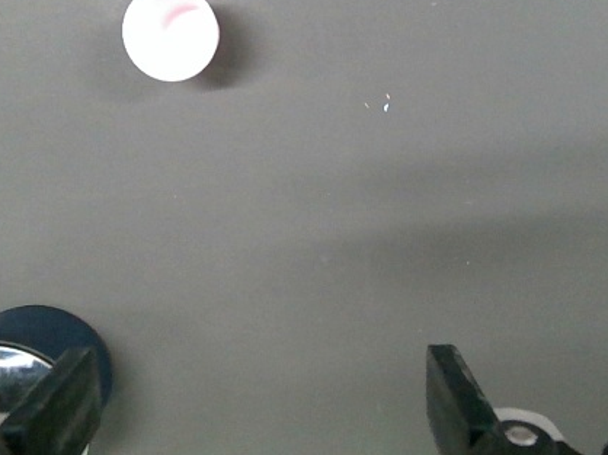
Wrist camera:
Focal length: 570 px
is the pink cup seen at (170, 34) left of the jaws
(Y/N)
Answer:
Y.
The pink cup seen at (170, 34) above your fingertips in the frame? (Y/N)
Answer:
Y.
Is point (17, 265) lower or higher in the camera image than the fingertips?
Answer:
Higher.
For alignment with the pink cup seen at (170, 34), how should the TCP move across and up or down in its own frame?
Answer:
Left 9.8 centimeters and up 14.8 centimeters.
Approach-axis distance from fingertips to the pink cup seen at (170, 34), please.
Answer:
About 32.0 centimeters.
